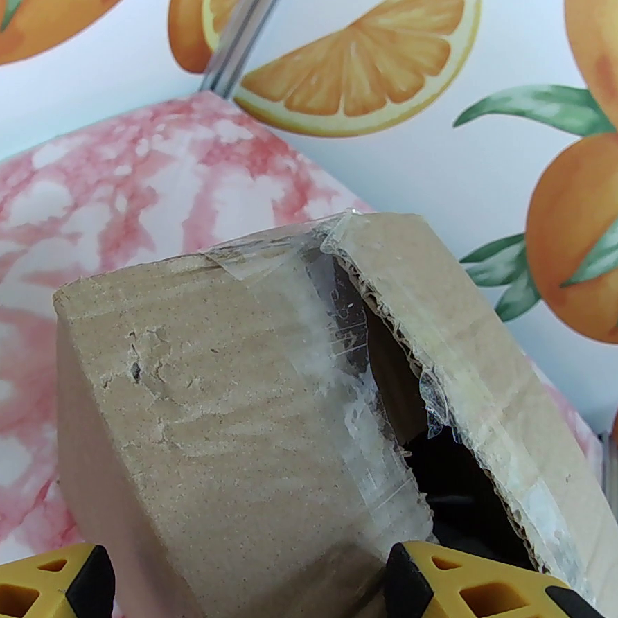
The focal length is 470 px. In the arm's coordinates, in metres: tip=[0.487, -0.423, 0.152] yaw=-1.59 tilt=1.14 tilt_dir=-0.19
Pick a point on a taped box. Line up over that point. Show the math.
Taped box: at (287, 402)
Spot straight below the gripper: (221, 553)
Gap right in the image ≈ 0.007 m
Gap up in the image ≈ 0.028 m
Image right, in the arm's axes = (cos(yaw), sin(yaw)) = (cos(-1.59), sin(-1.59)) = (-0.019, -1.000)
Image up, in the arm's axes = (-sin(yaw), cos(yaw)) = (1.000, -0.019)
Move = gap right × image right + gap up × image up = 0.007 × (-0.019, -1.000) + 0.028 × (1.000, -0.019) = (0.028, -0.008) m
Target = tip + move = (0.487, -0.423) + (0.028, -0.008) = (0.515, -0.431) m
Length of the move = √(0.028² + (-0.008)²) = 0.029 m
Lined up before moving (within 0.02 m)? 0.029 ≥ 0.02, so no
